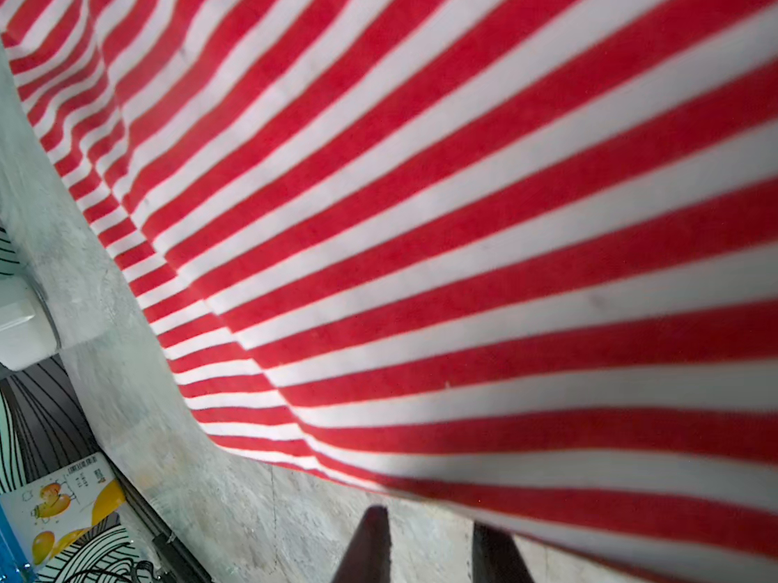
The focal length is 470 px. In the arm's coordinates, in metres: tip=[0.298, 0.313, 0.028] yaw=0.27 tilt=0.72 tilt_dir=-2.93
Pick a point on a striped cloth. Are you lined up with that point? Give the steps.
Striped cloth: at (434, 55)
Spot straight below the gripper: (480, 466)
Offset right in the picture: about 0.000 m
Offset up in the picture: about 0.082 m
Picture right, in the arm's axes = (cos(yaw), sin(yaw)) = (cos(0.27), sin(0.27)) = (0.964, 0.267)
Picture up, in the arm's axes = (-sin(yaw), cos(yaw)) = (-0.267, 0.964)
Move = offset right * picture right + offset up * picture up = 0.000 * (0.964, 0.267) + 0.082 * (-0.267, 0.964) = (-0.022, 0.079) m
Target = tip + move = (0.298, 0.313) + (-0.022, 0.079) = (0.276, 0.392) m
Length of the move = sqrt((-0.022)^2 + 0.079^2) = 0.082 m
Lined up (within 0.02 m)? 0.082 >= 0.02, so no
